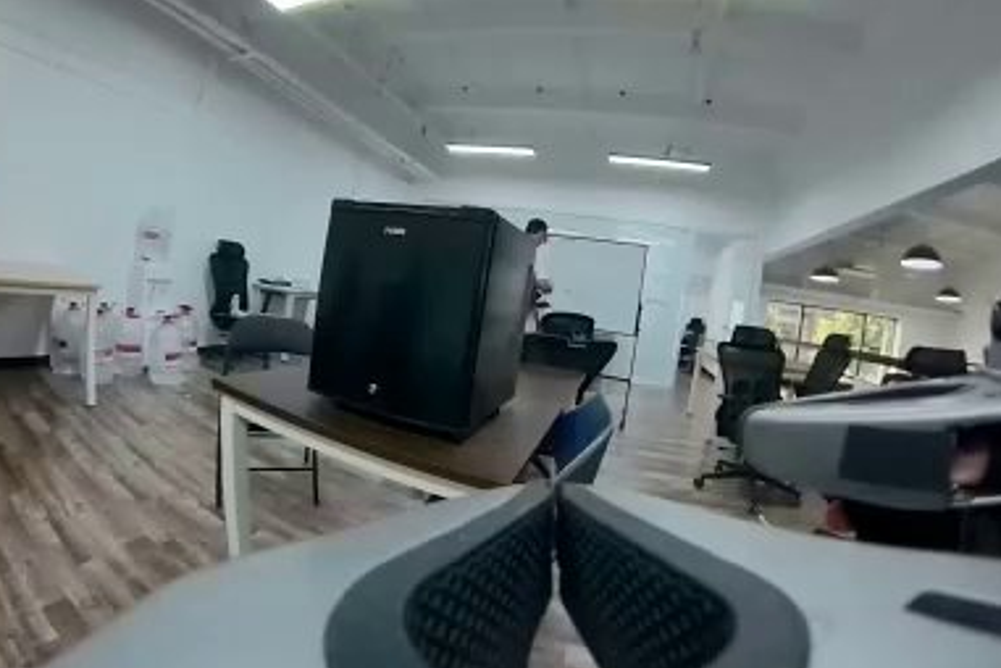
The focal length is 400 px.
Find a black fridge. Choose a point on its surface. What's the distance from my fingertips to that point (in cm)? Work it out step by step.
Where the fingertips would meet: pixel (581, 470), depth ~ 11.0 cm
Black fridge: pixel (424, 287), depth ~ 81.9 cm
Forward = object depth - fingertip depth = 81.9 - 11.0 = 70.9 cm
Right of the fingertips ~ -28.4 cm
Down from the fingertips ~ -5.2 cm
Straight-line distance = sqrt(forward**2 + right**2 + down**2) = sqrt(70.9**2 + (-28.4)**2 + (-5.2)**2) = 76.6 cm
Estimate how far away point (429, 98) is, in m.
5.543
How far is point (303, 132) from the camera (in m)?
4.083
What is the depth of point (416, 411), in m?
0.809
